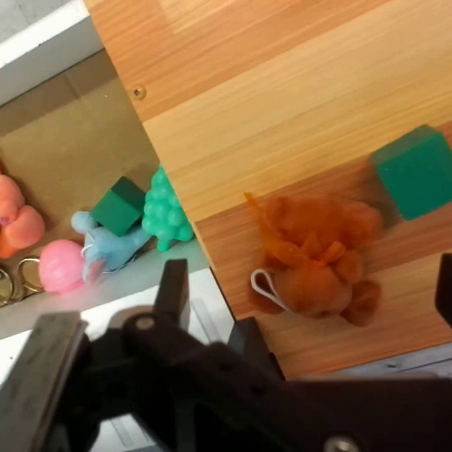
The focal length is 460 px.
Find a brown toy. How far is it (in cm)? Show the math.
Position in the image: (309, 277)
Opposite edges: (308, 316), (315, 197)
Size in pixels = √((315 − 308)² + (316 − 197)²) = 119 px
Physical size ≈ 5.5 cm
Depth = focal length × physical size ÷ size in pixels = 460 × 5.5 ÷ 119 = 21.3 cm
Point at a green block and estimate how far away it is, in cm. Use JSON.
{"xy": [425, 176], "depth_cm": 18.6}
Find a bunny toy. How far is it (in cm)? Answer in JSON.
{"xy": [5, 204], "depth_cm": 34.4}
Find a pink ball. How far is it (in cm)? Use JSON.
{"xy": [61, 265], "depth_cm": 34.7}
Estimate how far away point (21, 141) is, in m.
0.354
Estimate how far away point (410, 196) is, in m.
0.190
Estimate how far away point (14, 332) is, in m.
0.308
